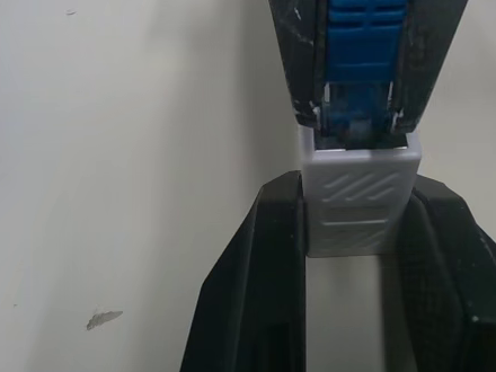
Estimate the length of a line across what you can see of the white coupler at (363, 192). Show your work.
Real size ≈ 1.9 cm
Endpoints: (303, 192), (410, 192)
Apparent size = 410 - 303 = 107 px
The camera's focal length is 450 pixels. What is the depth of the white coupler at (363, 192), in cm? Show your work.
Distance = focal length · real size / apparent size = 450 · 1.9 / 107 = 8.0 cm
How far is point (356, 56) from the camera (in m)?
0.063
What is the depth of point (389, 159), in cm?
7.2
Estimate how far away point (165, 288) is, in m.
0.090
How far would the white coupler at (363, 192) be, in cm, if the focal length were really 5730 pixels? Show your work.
Distance = focal length · real size / apparent size = 5730 · 1.9 / 107 = 101.7 cm
